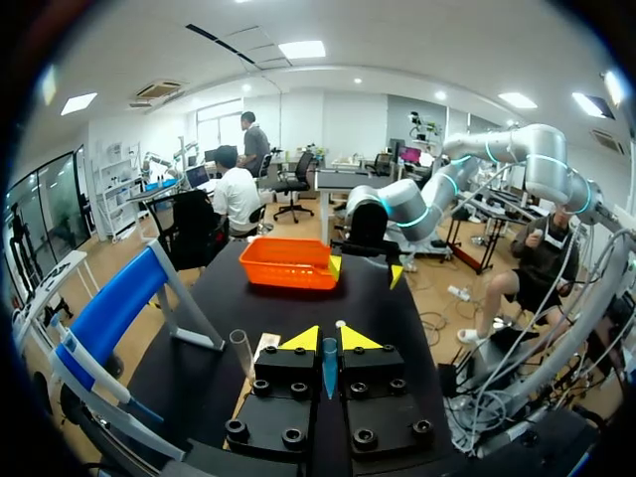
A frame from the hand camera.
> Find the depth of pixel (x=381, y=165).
4.40m
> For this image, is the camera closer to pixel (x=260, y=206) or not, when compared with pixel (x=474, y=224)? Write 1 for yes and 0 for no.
1
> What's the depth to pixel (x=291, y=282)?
0.60m
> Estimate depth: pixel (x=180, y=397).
0.27m
